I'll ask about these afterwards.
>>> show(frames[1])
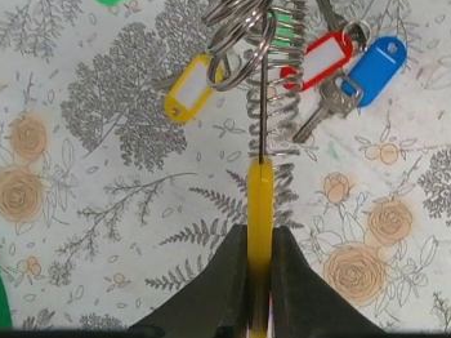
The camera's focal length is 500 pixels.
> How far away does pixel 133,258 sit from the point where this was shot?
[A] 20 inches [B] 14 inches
[B] 14 inches
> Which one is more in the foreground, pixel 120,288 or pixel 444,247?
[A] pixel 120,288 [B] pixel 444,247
[B] pixel 444,247
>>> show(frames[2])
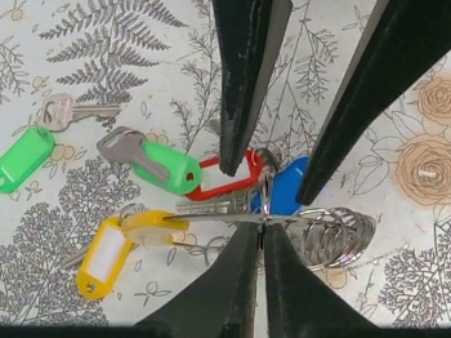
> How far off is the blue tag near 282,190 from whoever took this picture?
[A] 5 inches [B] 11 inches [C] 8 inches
[B] 11 inches
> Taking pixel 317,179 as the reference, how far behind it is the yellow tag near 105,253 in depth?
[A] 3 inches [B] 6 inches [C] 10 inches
[B] 6 inches
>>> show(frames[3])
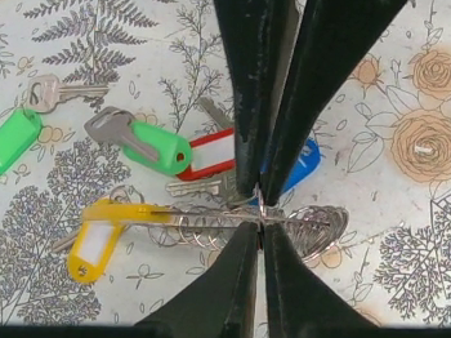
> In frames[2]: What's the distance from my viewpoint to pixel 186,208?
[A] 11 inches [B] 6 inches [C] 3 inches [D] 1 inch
[A] 11 inches
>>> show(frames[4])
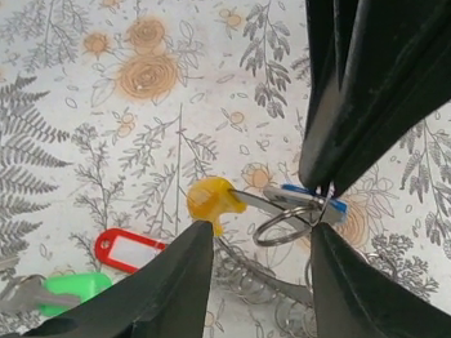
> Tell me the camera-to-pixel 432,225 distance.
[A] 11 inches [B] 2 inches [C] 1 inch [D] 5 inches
[A] 11 inches
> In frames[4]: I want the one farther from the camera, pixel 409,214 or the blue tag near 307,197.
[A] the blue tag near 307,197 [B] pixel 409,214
[B] pixel 409,214
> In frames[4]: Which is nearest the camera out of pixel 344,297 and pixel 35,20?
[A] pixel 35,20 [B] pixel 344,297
[B] pixel 344,297
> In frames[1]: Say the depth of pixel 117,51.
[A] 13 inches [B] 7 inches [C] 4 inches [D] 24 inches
[A] 13 inches
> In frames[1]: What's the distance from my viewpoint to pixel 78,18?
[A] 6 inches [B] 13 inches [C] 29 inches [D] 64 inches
[B] 13 inches
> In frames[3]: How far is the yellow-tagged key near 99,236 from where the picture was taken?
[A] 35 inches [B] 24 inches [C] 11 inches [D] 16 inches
[C] 11 inches
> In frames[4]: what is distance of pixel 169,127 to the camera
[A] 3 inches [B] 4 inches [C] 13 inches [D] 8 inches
[C] 13 inches
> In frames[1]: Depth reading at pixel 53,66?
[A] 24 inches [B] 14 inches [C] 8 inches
[B] 14 inches
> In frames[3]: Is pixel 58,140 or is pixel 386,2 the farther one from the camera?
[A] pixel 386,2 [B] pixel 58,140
[B] pixel 58,140
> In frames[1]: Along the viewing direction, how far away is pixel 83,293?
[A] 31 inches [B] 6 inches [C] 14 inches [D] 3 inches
[C] 14 inches
